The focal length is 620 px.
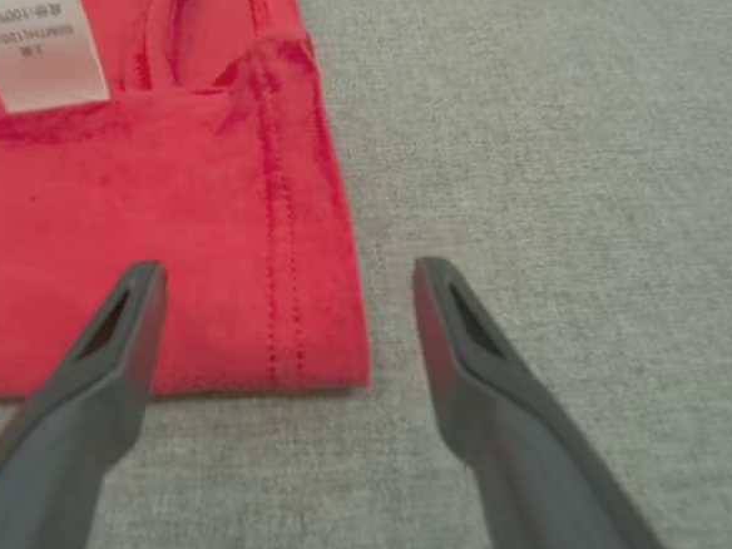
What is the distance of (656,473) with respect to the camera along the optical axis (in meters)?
0.122

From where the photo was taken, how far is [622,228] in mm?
158

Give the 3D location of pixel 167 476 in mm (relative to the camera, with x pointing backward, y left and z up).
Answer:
(-112, 36, -37)

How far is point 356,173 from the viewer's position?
0.163 metres

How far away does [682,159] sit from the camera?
0.574 ft

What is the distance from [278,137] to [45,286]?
0.199 feet

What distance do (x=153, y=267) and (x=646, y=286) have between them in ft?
0.352

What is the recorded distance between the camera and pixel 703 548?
0.115m

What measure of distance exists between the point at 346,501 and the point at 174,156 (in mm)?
83

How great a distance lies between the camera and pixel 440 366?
0.094 metres

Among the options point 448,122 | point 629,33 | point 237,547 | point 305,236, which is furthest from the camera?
point 629,33

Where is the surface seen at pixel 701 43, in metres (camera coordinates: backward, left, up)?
(-0.213, -0.108, 0.075)

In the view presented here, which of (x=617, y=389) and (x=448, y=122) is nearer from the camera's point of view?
(x=617, y=389)

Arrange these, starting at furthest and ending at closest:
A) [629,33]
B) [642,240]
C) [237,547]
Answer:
1. [629,33]
2. [642,240]
3. [237,547]

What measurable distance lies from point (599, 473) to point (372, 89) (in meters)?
0.137

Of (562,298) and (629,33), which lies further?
(629,33)

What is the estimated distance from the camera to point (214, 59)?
0.188 metres

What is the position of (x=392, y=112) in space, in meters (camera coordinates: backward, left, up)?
(-0.180, -0.008, 0.047)

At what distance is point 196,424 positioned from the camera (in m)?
0.118

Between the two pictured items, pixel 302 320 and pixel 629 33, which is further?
pixel 629 33

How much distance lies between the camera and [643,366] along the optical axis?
0.135m

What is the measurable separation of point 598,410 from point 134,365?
8.8cm

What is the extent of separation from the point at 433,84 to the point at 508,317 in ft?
0.274
